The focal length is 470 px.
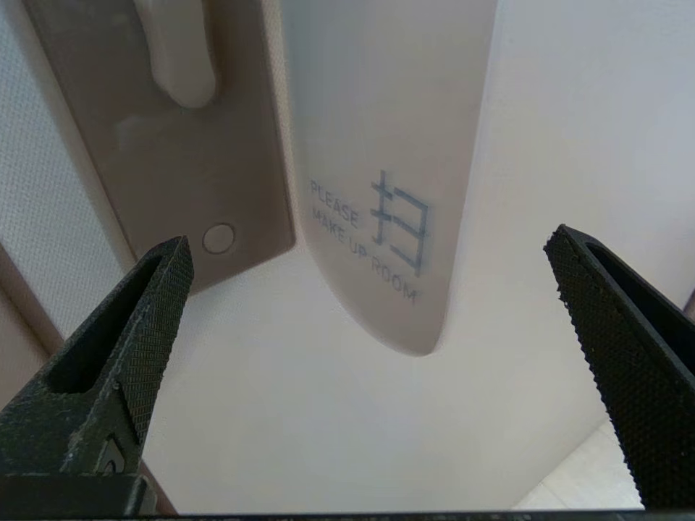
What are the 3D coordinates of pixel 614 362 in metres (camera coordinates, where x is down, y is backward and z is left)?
(0.021, -0.097, -0.054)

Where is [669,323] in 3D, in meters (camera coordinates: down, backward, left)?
(0.012, -0.092, -0.061)

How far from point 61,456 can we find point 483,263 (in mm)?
326

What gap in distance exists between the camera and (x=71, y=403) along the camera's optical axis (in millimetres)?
71

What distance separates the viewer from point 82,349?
3.26 inches

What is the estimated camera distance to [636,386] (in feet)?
0.293

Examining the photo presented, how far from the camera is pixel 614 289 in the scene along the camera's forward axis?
0.324ft

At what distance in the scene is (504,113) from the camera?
28.2cm

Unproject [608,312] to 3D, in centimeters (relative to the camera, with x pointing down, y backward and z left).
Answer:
(1.1, -10.0, -5.4)

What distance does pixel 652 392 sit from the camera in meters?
0.085

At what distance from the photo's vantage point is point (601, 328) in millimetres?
102

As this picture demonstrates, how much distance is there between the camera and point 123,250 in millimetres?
180

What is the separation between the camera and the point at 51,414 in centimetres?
6.9
